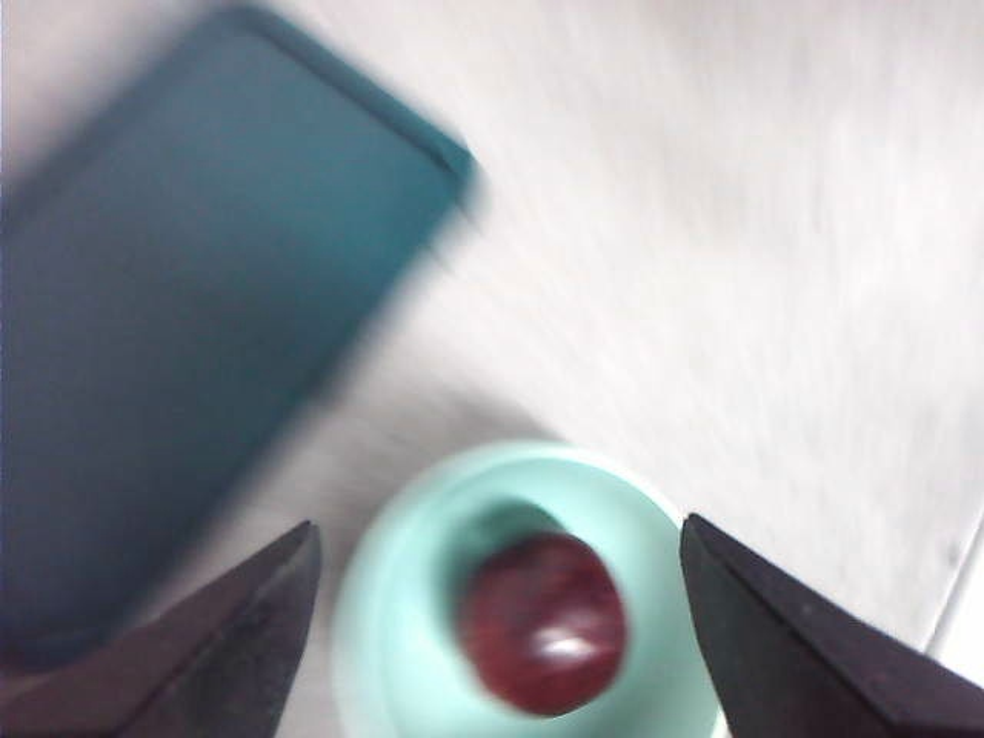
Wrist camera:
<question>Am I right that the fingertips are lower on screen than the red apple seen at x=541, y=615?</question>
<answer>No</answer>
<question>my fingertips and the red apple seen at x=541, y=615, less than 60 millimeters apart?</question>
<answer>No</answer>
